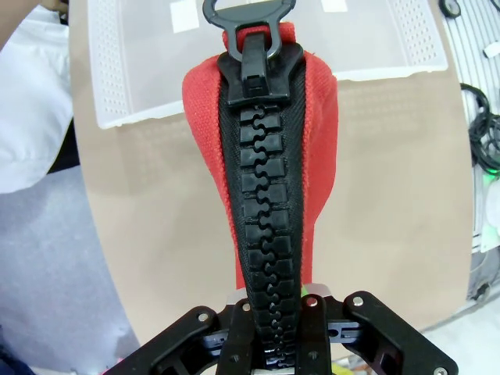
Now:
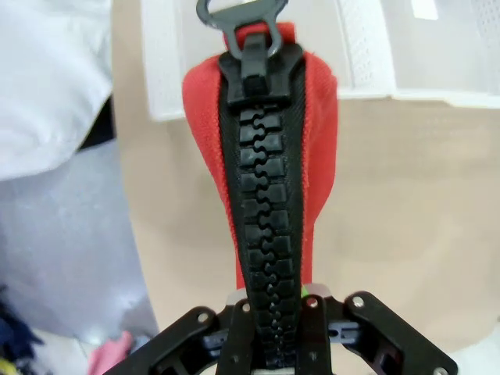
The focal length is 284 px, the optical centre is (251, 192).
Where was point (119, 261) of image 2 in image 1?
[105, 288]
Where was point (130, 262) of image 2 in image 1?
[115, 288]
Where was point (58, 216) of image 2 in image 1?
[42, 249]
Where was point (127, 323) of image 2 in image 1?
[121, 350]
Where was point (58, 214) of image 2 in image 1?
[42, 247]
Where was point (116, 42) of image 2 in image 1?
[75, 64]
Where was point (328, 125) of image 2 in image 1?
on the gripper
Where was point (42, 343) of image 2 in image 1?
out of view
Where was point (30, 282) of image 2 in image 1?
[22, 319]
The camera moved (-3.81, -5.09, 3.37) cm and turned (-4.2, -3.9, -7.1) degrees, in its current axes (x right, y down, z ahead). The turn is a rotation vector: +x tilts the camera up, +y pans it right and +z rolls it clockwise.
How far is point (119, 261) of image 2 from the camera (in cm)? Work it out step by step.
Match in image 1: (105, 288)
Lens distortion: too large to triangulate
Depth ≈ 138.9 cm
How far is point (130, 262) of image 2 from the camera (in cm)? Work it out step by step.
Match in image 1: (115, 288)
Lens distortion: too large to triangulate
Depth ≈ 138.4 cm
